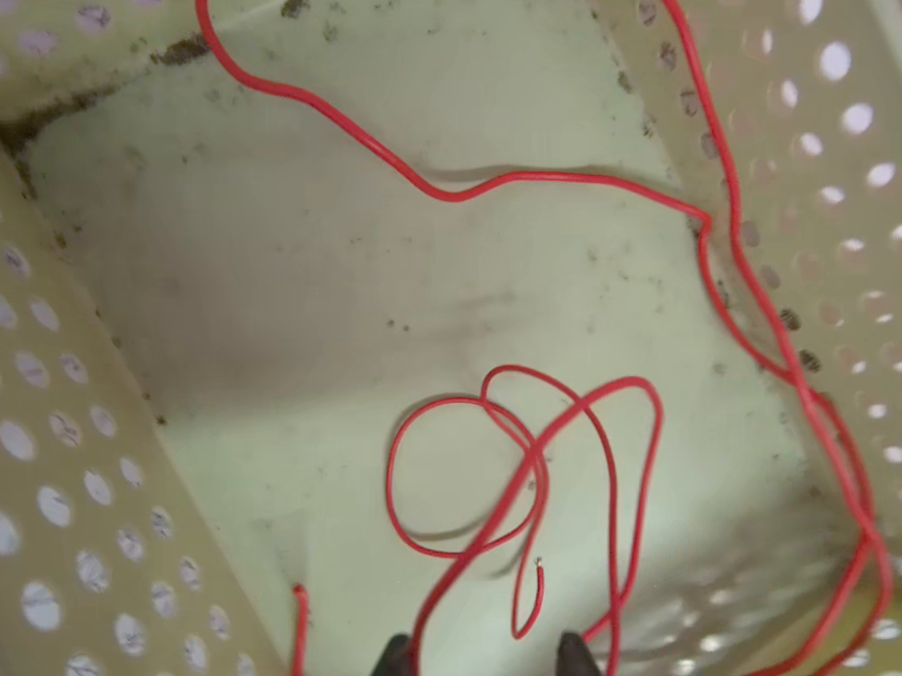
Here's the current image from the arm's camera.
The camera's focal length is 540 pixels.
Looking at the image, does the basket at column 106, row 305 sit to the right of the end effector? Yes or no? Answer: no
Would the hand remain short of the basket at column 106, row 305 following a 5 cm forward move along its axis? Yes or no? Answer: yes
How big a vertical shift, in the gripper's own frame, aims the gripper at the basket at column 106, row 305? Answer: up by 2.8 cm
